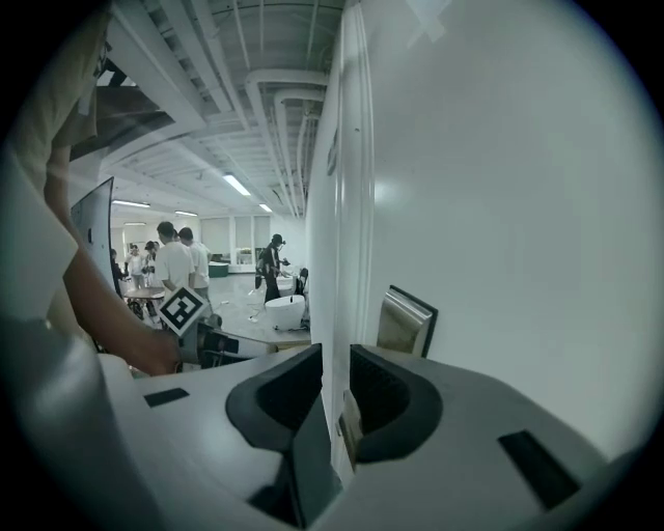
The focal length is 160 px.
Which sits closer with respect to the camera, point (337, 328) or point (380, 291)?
point (380, 291)

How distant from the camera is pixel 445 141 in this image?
3.32 inches

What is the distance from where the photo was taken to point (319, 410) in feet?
3.031

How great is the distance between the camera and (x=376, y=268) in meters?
0.215

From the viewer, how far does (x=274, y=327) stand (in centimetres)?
250.7

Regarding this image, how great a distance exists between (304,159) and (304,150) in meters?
0.223

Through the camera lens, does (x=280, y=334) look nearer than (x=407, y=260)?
No

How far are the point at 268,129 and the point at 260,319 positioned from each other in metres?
2.914

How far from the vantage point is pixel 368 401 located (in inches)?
2.97

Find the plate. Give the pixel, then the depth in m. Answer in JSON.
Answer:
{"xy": [405, 323], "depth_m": 0.131}

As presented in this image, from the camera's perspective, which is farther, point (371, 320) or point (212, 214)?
point (212, 214)

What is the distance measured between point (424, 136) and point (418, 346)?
0.601 feet

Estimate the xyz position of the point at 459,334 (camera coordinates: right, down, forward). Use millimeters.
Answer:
(86, 48, 86)

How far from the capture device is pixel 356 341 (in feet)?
0.878

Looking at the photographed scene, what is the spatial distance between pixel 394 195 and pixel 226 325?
10.607 ft

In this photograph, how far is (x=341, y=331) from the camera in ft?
1.028

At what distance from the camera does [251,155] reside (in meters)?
1.896

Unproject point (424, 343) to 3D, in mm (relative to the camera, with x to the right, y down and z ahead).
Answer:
(75, 66, 113)
